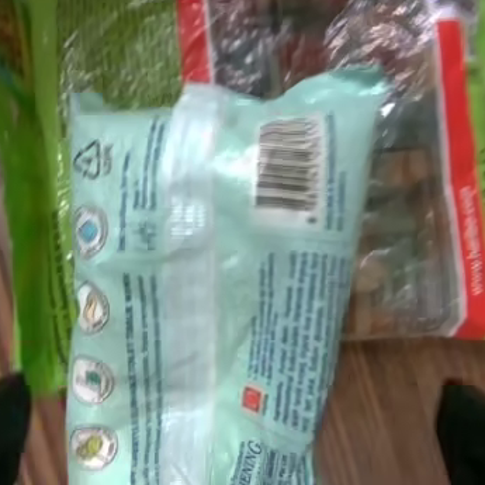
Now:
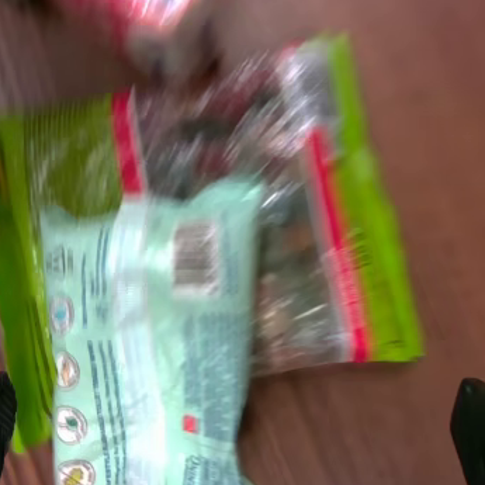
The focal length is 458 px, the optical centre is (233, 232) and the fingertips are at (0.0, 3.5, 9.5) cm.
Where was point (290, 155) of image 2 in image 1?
[412, 54]
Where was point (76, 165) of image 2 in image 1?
[123, 43]
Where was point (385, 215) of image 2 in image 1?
out of view
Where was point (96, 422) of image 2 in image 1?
[126, 381]
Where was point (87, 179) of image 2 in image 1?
[136, 62]
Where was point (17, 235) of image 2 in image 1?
[41, 136]
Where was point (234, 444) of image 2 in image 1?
[312, 436]
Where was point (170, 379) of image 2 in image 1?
[232, 336]
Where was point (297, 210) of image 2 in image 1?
[410, 130]
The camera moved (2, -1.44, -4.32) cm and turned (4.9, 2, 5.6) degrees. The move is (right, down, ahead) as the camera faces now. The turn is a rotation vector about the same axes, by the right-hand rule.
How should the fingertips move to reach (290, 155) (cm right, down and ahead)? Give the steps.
Same point in image 1: (412, 54)
Lens distortion: small
With the camera's turn undone = (412, 54) rotated by (-4.9, -2, -5.6) degrees = (373, 85)
Disparity in x = 373 - 290 = 83 px
Pixels from centre = 373 - 233 = 140 px
Depth = (focal length · move right - pixels from centre · move ahead) / disparity = (458 · 2 - 140 · (-4.32)) / 83 = (916 - (-604.8)) / 83 = 1520.8 / 83 = 18.3 cm
Right of the camera = (x - centre x) · depth / focal length = (290 - 233) · 18.3 / 458 = 2.3 cm
Down from the camera = (y - centre y) · depth / focal length = (155 - 232) · 18.3 / 458 = -3.1 cm
From the fingertips = (right, down, depth) - fingertips = (2.3, -3.1, 18.3) - (0.0, 3.5, 9.5) = (2.3, -6.6, 8.8) cm
Is that point where the fingertips would close? no
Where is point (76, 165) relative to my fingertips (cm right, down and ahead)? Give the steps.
Same point in image 1: (123, 43)
Lens distortion: small
With the camera's turn undone = (123, 43) rotated by (-4.9, -2, -5.6) degrees = (94, 98)
Disparity in y = 98 - 165 = -67 px
Pixels from centre = 98 - 232 = -134 px
Depth = (focal length · move down - pixels from centre · move ahead) / disparity = (458 · (-1.44) - (-134) · (-4.32)) / (-67) = (-659.52 - 578.88) / (-67) = -1238.4 / (-67) = 18.5 cm
Right of the camera = (x - centre x) · depth / focal length = (76 - 233) · 18.5 / 458 = -6.3 cm
Down from the camera = (y - centre y) · depth / focal length = (165 - 232) · 18.5 / 458 = -2.7 cm
From the fingertips = (right, down, depth) - fingertips = (-6.3, -2.7, 18.5) - (0.0, 3.5, 9.5) = (-6.3, -6.2, 9.0) cm
Is that point where the fingertips would close? no
